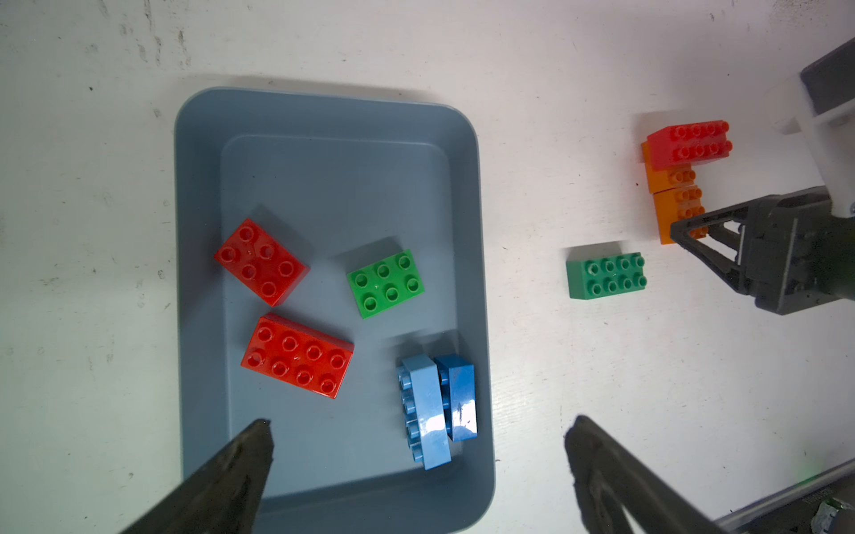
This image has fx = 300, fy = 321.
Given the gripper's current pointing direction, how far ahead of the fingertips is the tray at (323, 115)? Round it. 6 in
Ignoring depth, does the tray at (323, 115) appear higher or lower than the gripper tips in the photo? higher
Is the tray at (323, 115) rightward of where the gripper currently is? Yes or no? no
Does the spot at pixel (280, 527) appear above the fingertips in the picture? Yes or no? no
